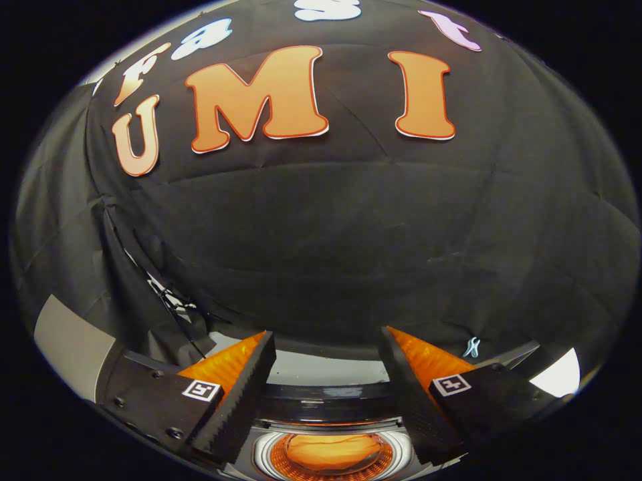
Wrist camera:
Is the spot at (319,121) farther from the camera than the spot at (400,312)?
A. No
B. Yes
A
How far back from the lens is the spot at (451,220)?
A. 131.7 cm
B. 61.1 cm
B
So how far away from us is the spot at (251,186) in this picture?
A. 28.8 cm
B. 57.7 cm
B
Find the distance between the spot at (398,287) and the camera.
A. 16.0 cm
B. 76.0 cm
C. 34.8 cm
B
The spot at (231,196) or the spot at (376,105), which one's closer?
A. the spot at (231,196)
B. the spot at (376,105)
B
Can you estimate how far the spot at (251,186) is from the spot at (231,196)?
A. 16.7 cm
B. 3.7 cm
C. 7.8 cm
C
